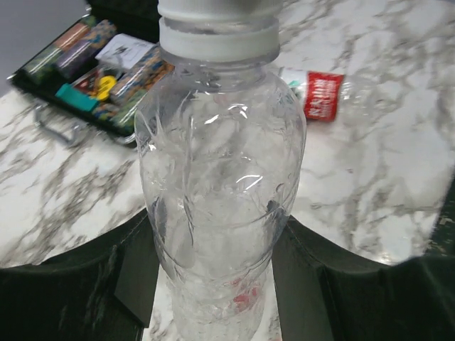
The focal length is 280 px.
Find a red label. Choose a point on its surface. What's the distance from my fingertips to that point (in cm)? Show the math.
Where the fingertips would meet: pixel (217, 209), depth ≈ 14.9 cm
Red label: pixel (321, 103), depth ≈ 36.1 cm
Forward = object depth - fingertip depth = 36.1 - 14.9 = 21.2 cm
Right of the fingertips ≈ 12.6 cm
Down from the fingertips ≈ -11.1 cm
Total distance = sqrt(forward^2 + right^2 + down^2) = sqrt(21.2^2 + 12.6^2 + (-11.1)^2) = 27.0 cm
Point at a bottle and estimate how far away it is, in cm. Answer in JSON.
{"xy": [245, 190], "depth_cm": 8.2}
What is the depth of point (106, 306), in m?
0.074
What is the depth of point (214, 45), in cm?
6.8
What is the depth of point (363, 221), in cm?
32.9
